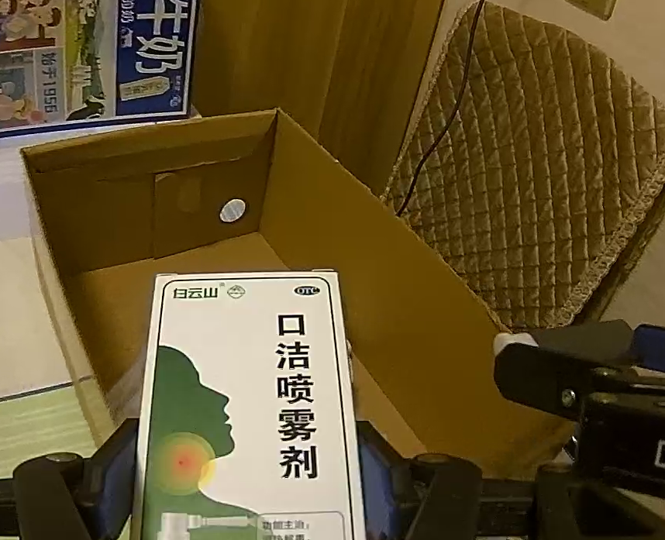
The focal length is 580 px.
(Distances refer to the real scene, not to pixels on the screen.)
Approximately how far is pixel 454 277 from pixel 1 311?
0.337 m

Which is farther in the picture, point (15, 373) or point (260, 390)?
point (15, 373)

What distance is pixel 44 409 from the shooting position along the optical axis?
35.0 centimetres

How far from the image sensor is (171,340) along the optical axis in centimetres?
13.7

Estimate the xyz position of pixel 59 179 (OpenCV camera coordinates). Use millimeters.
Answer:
(-193, -67, 378)

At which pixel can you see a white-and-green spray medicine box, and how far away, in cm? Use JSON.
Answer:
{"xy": [249, 428], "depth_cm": 12.3}

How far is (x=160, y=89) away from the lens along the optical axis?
2.070 feet

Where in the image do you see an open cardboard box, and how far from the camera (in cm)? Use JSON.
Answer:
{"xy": [327, 235], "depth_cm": 44.7}

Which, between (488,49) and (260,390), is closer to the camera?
(260,390)

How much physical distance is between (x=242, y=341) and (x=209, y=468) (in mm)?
35

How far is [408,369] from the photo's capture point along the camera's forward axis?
0.397 metres

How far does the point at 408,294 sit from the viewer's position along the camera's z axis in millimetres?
379

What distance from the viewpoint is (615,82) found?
637 millimetres

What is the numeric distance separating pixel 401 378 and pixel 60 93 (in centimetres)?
47.7

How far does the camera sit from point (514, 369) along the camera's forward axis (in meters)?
0.174

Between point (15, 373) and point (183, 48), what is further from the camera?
point (183, 48)

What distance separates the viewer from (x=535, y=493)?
0.297 feet

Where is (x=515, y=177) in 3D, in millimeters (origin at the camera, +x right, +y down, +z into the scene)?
(261, -131, 786)

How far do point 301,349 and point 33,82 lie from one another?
566 mm
